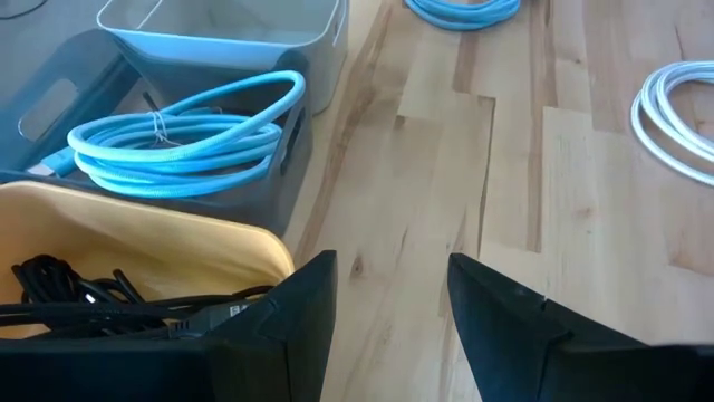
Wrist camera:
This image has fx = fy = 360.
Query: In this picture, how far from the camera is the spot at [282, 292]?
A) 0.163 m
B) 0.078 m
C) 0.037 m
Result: B
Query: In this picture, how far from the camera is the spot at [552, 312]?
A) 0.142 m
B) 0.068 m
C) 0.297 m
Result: B
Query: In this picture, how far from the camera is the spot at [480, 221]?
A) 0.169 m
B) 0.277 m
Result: B
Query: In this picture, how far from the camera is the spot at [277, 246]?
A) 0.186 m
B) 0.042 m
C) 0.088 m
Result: A
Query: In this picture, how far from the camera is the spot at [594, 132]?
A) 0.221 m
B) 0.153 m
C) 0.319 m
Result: C
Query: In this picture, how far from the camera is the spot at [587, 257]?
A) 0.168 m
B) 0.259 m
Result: B
